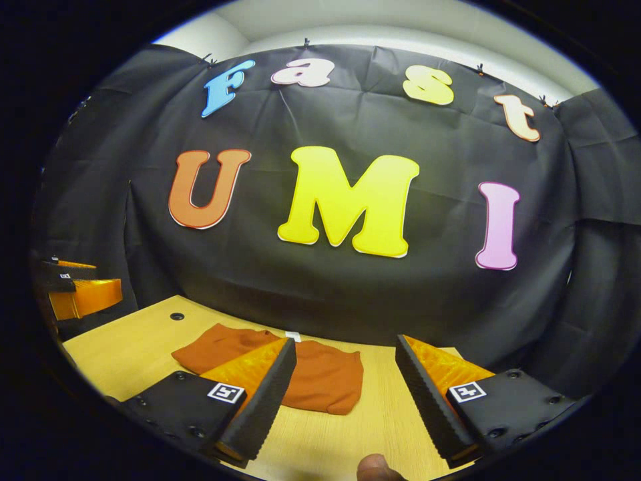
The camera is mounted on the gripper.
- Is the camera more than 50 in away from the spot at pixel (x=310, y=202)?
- No.
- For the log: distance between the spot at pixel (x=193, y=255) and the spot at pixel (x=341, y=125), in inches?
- 25.4 in.
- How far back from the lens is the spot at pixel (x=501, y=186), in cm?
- 49.0 cm.
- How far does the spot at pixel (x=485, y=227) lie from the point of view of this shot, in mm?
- 502 mm.
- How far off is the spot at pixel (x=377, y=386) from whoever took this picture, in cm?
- 40.0 cm.
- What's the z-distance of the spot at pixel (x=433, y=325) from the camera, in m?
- 0.555 m.
